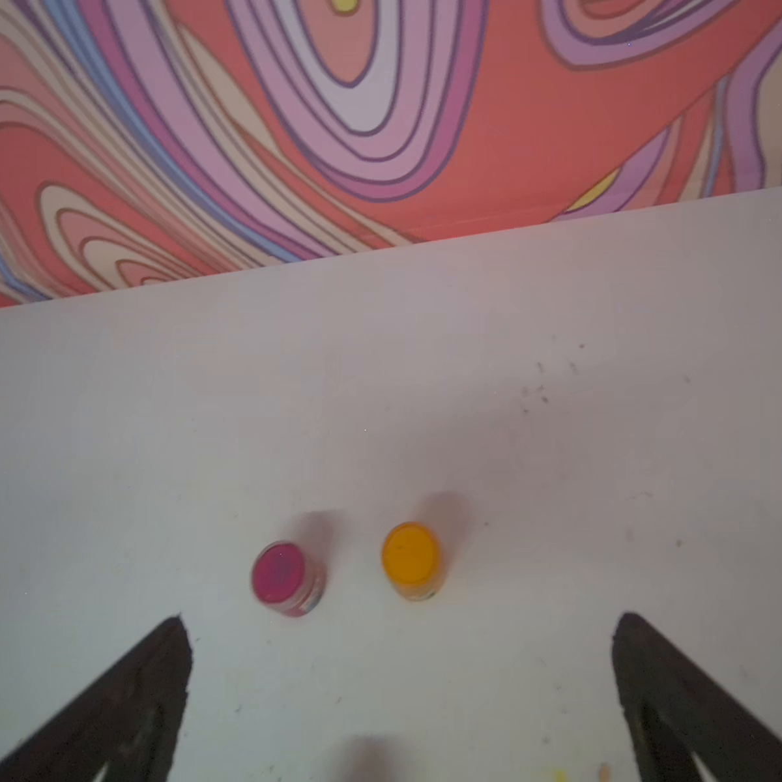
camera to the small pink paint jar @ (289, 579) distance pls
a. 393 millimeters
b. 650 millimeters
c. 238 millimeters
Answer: c
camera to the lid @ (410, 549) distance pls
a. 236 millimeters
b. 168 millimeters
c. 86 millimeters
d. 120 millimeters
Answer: a
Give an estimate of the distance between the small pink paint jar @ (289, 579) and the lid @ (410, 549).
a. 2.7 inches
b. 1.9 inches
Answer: a
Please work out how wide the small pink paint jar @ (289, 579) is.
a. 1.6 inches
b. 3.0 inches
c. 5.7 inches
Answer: a
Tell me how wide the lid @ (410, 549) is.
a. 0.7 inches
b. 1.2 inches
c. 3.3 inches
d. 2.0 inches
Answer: b
